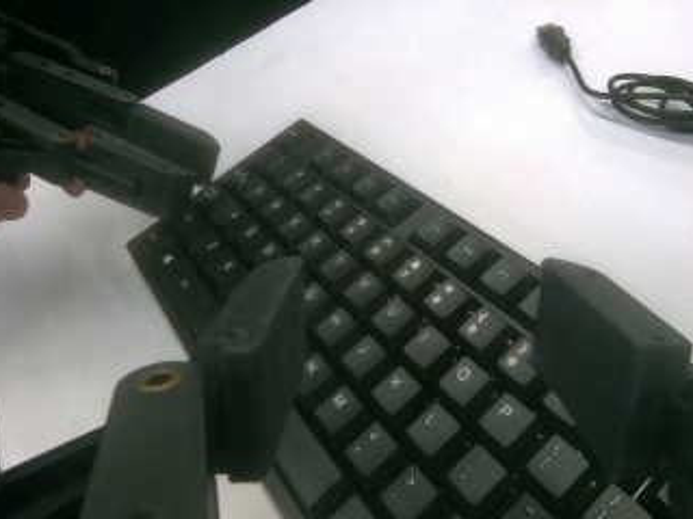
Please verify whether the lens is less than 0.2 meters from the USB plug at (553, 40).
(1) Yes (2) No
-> 2
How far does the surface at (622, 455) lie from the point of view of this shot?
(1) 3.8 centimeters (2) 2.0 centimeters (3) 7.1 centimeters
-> 3
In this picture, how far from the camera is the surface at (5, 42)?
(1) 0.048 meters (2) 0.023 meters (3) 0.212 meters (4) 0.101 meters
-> 3
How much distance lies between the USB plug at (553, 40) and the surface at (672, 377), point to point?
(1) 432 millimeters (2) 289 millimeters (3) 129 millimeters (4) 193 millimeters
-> 2
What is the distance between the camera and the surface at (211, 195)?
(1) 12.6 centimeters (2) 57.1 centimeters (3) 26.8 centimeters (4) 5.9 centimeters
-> 3
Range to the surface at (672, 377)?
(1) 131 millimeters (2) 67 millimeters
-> 2
